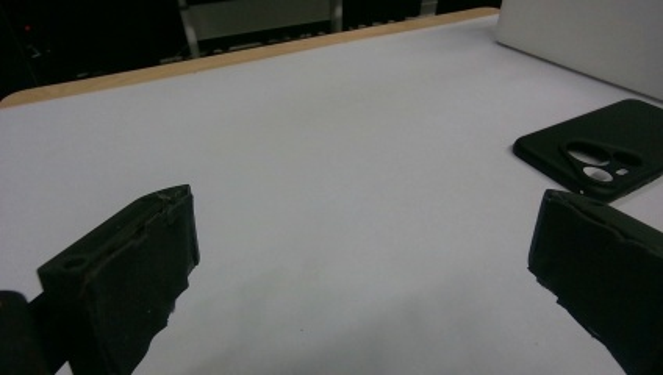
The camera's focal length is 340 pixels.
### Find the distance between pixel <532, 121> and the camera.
30.5 centimeters

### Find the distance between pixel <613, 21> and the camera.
33.5 centimeters

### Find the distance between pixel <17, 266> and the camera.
18.7 centimeters

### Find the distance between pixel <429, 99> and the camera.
33.5 centimeters

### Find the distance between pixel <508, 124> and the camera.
30.1 centimeters

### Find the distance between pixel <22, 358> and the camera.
4.8 centimeters

